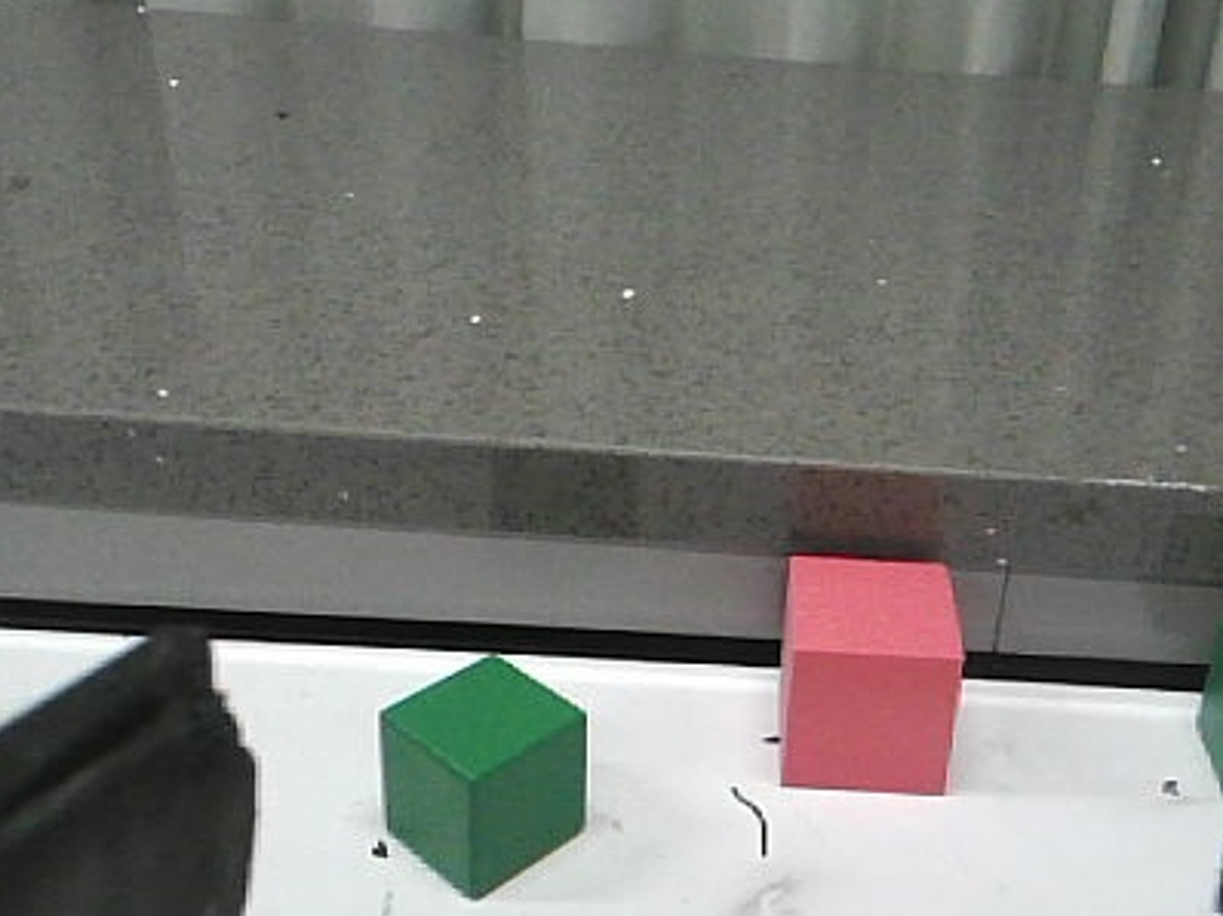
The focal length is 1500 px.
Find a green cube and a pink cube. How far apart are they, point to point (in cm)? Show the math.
Green cube: pixel (480, 748), depth ≈ 47.2 cm
Pink cube: pixel (871, 687), depth ≈ 51.7 cm
Difference in the image plane ≈ 12.5 cm
Depth difference = 51.7 - 47.2 = 4.5 cm
Distance = sqrt(difference in the image plane^2 + depth difference^2) = sqrt(12.5^2 + 4.5^2) = 13.3 cm
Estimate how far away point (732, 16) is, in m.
1.15
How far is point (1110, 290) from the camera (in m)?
0.74
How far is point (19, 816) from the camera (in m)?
0.07
